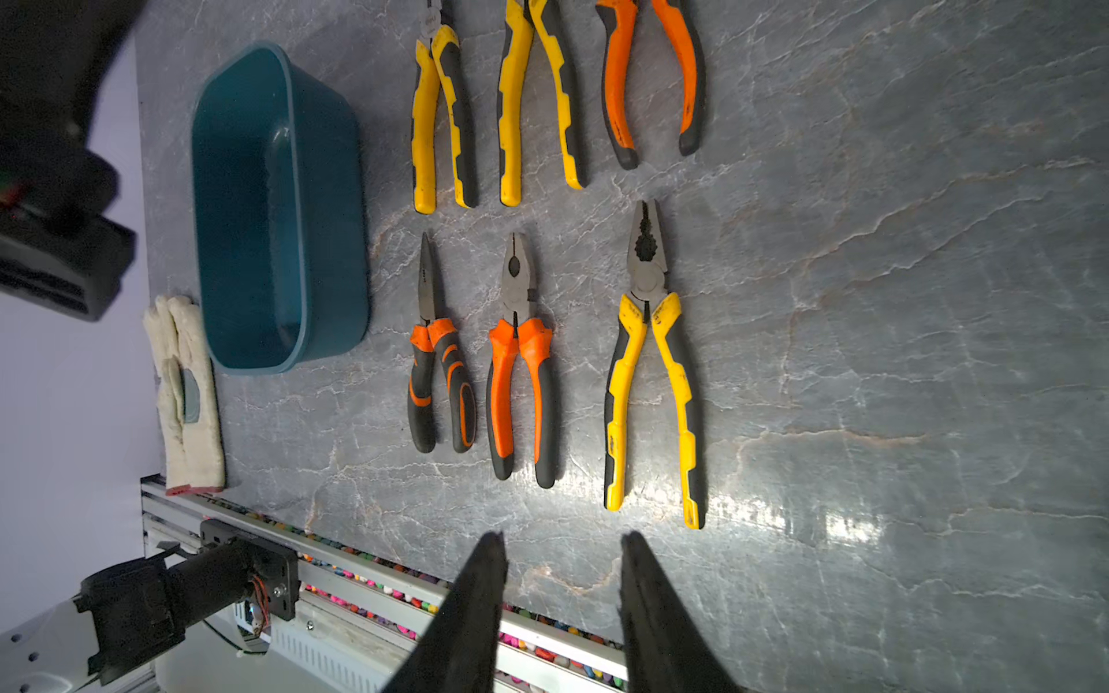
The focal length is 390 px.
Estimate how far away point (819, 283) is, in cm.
20.0
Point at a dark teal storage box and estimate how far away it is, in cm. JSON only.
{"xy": [276, 209], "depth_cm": 39.6}
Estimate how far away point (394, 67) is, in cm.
32.9
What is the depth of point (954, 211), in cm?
17.6
